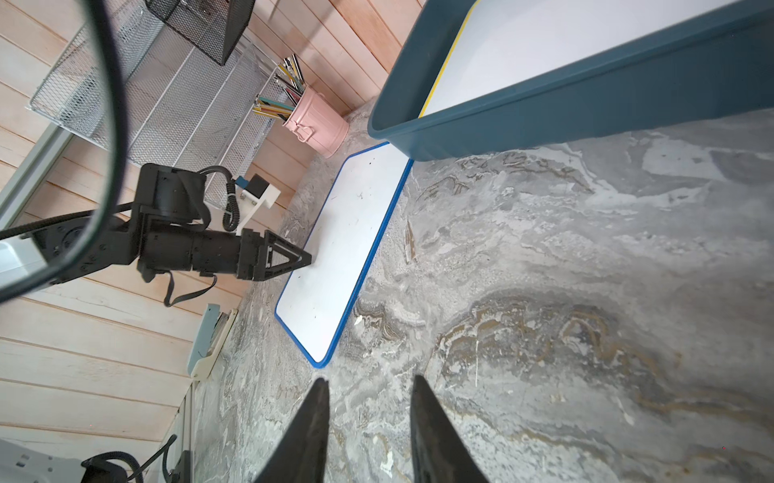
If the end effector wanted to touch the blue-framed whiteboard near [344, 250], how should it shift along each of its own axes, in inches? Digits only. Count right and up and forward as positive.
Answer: [-1.7, -3.9, 10.8]
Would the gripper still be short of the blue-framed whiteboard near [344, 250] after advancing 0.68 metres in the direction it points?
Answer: No.
